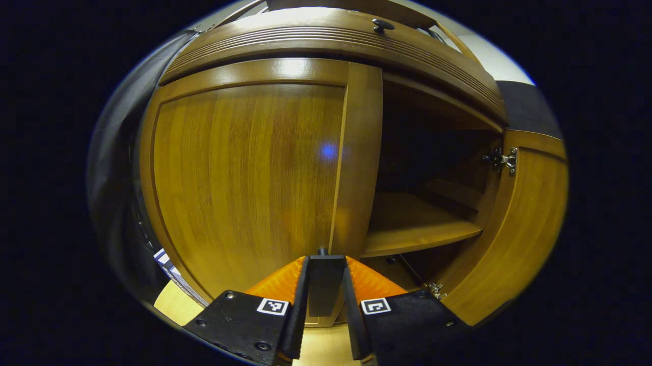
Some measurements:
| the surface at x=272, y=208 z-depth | 0.13 metres |
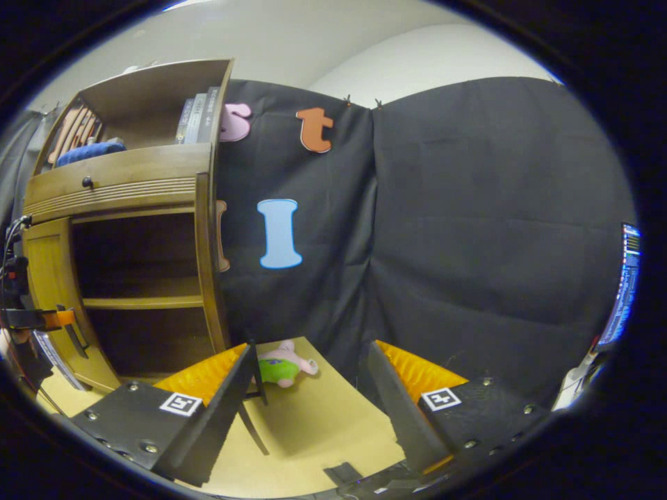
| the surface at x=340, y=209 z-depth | 1.00 metres |
